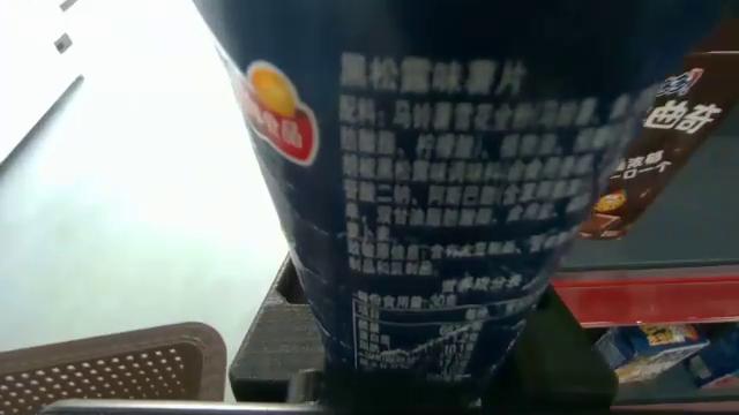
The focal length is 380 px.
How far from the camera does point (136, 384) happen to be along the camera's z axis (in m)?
0.320

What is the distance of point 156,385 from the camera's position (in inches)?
12.73
